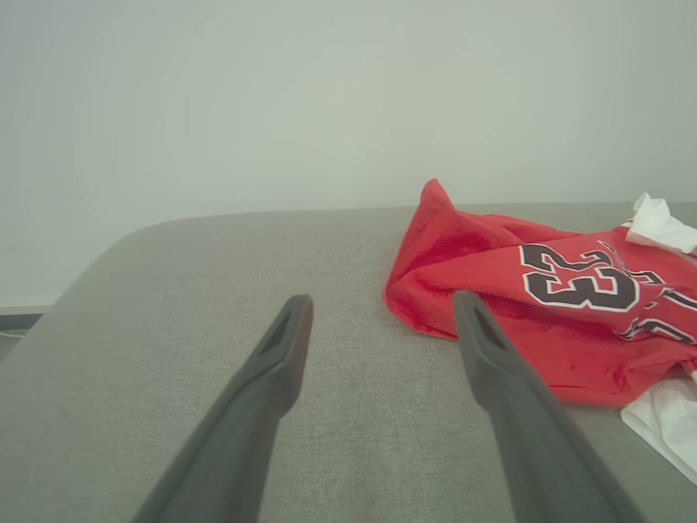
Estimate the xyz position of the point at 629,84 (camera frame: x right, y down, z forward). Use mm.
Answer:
(493, -314, 574)

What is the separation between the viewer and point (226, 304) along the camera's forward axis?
1.102ft

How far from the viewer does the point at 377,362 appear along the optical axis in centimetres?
26.7

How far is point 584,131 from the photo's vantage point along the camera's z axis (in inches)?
24.35

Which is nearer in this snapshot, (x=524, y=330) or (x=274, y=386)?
(x=274, y=386)

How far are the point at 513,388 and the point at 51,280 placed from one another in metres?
1.015

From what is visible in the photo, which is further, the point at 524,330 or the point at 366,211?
the point at 366,211

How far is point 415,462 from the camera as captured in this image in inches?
8.22

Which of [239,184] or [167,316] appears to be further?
[239,184]

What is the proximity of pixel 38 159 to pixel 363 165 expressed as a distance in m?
0.566

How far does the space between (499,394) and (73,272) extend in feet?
3.151

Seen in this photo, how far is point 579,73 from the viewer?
569 millimetres

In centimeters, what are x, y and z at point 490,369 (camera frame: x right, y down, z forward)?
(3.1, 2.3, 7.3)

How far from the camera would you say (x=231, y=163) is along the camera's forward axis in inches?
26.19

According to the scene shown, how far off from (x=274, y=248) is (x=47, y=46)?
19.52 inches

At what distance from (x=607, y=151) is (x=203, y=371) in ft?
2.517

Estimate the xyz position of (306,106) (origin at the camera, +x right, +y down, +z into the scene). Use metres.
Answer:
(-0.069, -0.257, 0.612)

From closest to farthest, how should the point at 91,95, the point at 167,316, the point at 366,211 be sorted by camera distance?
the point at 167,316
the point at 366,211
the point at 91,95

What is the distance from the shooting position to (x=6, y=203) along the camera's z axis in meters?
0.714

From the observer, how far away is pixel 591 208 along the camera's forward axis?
47.6 cm

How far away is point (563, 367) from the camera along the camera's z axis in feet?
0.747

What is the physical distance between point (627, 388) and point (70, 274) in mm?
985

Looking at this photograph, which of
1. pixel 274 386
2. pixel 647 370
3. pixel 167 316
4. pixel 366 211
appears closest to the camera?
pixel 274 386
